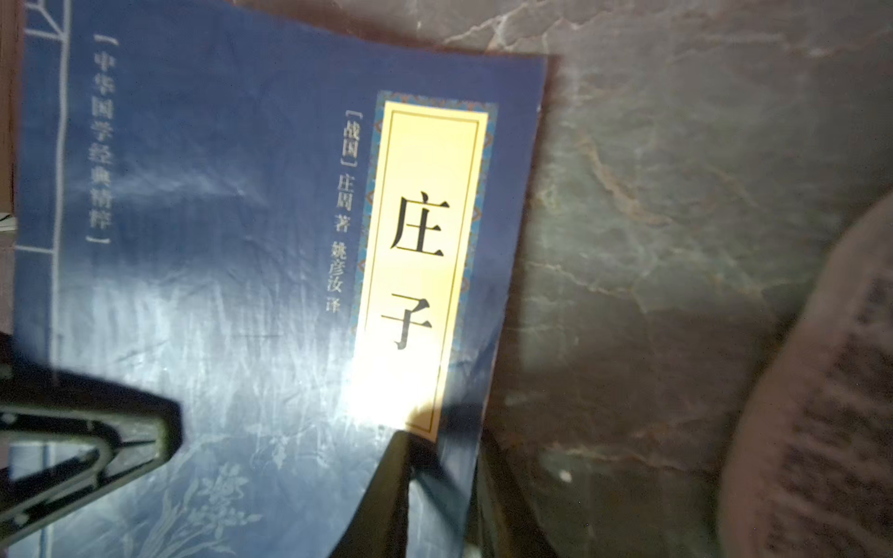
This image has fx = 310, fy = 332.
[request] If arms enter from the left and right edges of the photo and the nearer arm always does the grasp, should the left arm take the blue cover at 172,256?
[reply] yes
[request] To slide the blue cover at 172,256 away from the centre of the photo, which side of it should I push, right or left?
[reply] right
